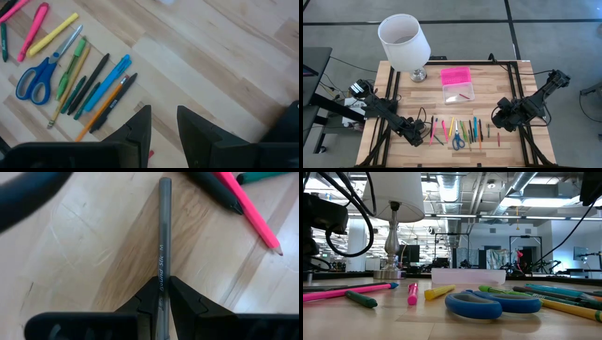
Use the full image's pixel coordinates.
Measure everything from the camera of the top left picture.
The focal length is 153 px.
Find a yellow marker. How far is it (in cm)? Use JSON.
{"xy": [52, 33], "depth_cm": 31.2}
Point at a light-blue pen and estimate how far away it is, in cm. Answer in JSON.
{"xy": [108, 81], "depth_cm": 29.0}
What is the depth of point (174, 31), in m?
0.290
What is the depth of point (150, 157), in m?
0.280
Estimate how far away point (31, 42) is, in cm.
32.5
